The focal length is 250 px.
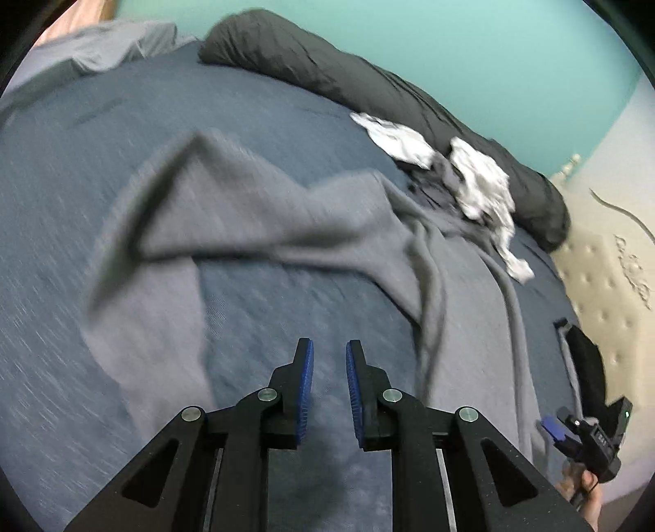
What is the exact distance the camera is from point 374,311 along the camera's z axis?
0.275 meters

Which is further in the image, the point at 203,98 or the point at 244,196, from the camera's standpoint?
the point at 203,98

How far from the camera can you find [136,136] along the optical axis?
256 mm

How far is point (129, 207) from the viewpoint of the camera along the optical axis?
0.129 metres

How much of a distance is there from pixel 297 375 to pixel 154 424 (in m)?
0.133

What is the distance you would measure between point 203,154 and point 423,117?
82.6cm

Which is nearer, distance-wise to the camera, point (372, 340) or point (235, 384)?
point (235, 384)

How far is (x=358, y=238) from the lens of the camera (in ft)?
0.948

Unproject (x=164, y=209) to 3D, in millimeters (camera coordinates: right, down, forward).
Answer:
(-129, -53, 161)

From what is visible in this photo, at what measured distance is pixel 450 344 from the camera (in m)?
0.278

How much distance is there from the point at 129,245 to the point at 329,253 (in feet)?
0.637

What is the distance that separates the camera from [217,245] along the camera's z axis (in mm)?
197

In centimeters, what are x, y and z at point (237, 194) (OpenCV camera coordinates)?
(-7.7, -6.9, 19.4)

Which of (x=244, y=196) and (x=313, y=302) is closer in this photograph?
(x=244, y=196)

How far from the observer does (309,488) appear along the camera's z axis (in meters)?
0.146

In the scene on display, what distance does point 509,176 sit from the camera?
790mm

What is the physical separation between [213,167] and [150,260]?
0.304 ft
